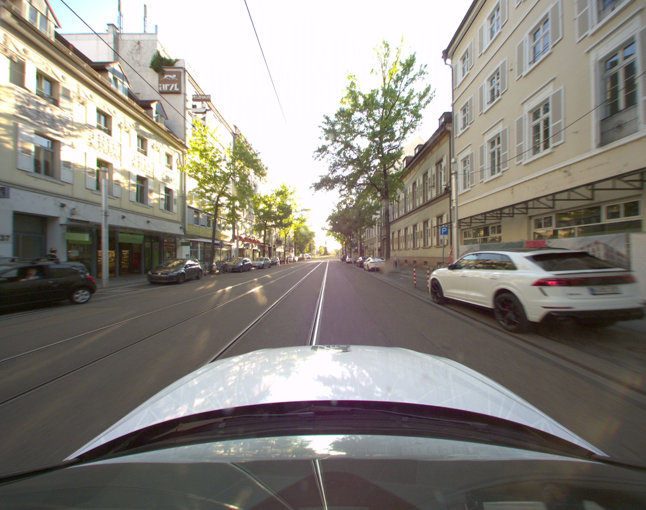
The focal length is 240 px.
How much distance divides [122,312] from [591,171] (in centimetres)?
1555

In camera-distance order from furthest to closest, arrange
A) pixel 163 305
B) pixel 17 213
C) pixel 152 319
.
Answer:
1. pixel 17 213
2. pixel 163 305
3. pixel 152 319

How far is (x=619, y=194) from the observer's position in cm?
754

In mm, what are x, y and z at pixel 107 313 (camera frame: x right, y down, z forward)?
(-5955, 1615, 6549)

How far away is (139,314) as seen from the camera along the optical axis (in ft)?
20.9

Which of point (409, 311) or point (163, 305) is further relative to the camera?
point (163, 305)

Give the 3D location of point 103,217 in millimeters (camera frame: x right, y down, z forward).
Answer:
(-13767, -2212, 14829)

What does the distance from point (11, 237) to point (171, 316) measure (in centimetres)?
1087

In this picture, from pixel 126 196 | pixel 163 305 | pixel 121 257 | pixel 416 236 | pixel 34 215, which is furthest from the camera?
pixel 416 236

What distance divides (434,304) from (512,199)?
27.3ft

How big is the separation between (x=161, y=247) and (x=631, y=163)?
26.4 metres

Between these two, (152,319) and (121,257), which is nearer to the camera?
(152,319)

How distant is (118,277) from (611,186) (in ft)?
81.2

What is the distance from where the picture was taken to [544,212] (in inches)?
407

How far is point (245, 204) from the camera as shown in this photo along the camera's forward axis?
22821mm

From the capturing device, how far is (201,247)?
2720 cm

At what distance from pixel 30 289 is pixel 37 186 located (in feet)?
25.6

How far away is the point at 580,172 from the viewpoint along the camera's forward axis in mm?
8734

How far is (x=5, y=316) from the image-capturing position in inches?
258

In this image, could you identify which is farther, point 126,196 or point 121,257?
point 121,257

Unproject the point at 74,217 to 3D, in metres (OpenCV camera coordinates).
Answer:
(-13.76, -1.92, 13.14)

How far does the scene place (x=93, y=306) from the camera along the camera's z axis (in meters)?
7.67

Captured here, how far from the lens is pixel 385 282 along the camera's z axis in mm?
14039
